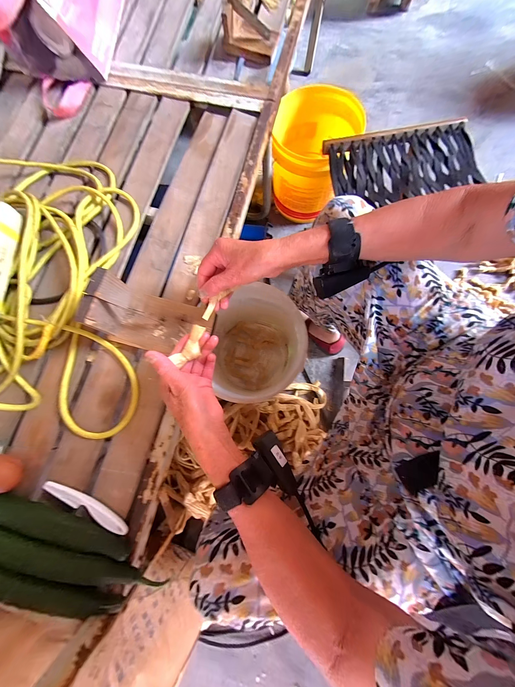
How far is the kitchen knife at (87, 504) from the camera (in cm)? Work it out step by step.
Edge pixels: (46, 481), (128, 532)
Actual span across the view ≈ 13.7 cm
Span in the image = √((128 − 46)² + (532 − 481)²) = 97 px
Focal length ≈ 220 px
Depth = focal length × actual span / span in the image = 220 × 13.7 / 97 = 31.1 cm
